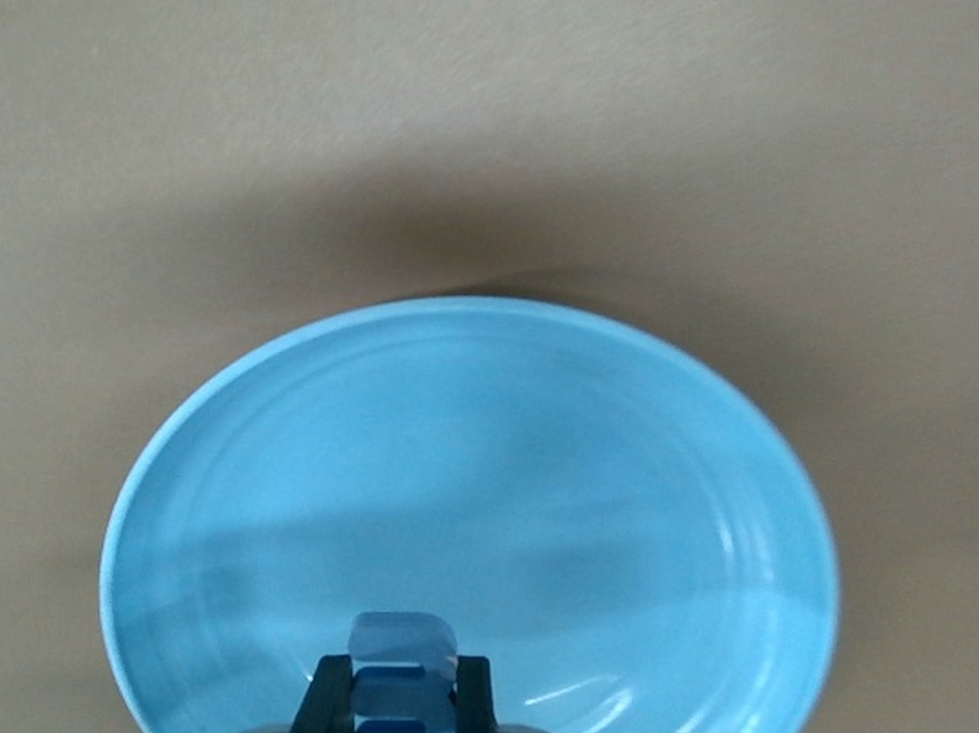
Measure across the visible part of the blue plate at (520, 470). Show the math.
True span ≈ 18.2 cm
Edges: (110, 519), (833, 565)
Apparent span = √((833 - 110)² + (565 - 519)²) = 724 px
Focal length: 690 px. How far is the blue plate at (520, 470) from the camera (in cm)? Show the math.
Distance from the camera = focal length · true span / apparent span = 690 · 18.2 / 724 = 17.3 cm
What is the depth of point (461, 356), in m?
0.170
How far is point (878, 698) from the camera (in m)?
0.221
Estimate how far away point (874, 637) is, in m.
0.212
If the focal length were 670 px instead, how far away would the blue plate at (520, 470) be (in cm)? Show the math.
Distance from the camera = focal length · true span / apparent span = 670 · 18.2 / 724 = 16.8 cm
